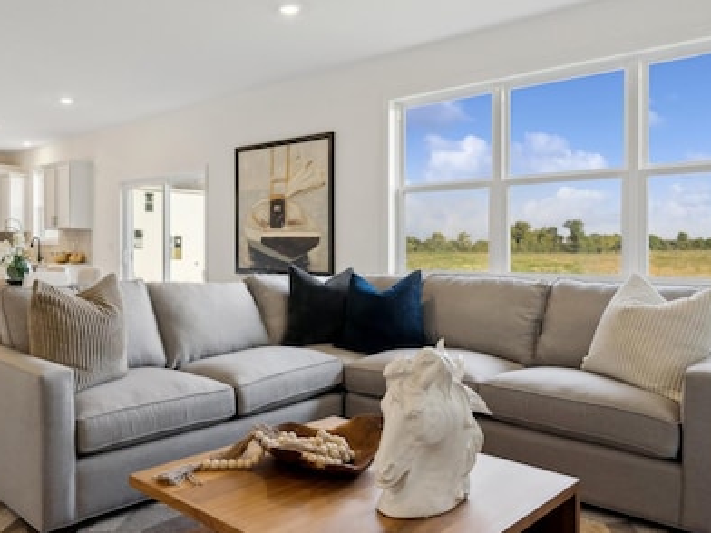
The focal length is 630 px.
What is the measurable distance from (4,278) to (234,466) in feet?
14.8

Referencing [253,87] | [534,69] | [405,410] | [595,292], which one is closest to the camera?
[405,410]

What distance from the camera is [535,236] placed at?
173 inches

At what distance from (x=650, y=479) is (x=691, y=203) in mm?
1942

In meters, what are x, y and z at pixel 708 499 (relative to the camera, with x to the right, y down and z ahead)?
(1.21, 0.81, 2.40)

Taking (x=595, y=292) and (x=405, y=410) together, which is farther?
(x=595, y=292)

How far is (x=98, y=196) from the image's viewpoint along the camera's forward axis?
25.0ft

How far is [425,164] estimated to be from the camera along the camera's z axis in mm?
4880

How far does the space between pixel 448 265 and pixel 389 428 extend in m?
3.10

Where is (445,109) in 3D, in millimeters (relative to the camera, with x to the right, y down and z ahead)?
(647, -1167, 4768)

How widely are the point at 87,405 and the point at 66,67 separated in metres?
3.72

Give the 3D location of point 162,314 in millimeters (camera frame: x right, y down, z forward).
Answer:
(-1011, 252, 3178)

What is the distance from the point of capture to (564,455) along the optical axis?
2.71 metres

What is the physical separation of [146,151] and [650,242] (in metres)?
5.18

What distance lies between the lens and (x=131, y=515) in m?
2.37

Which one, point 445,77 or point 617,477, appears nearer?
point 617,477

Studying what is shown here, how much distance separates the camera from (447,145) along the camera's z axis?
478 centimetres

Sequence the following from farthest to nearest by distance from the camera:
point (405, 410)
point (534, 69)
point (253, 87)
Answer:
1. point (253, 87)
2. point (534, 69)
3. point (405, 410)

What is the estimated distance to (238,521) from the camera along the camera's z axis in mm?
1587

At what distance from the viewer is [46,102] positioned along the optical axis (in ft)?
19.8

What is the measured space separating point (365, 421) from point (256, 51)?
11.0 feet

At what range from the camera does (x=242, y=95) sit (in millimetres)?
5841

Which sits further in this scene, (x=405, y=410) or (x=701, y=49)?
(x=701, y=49)
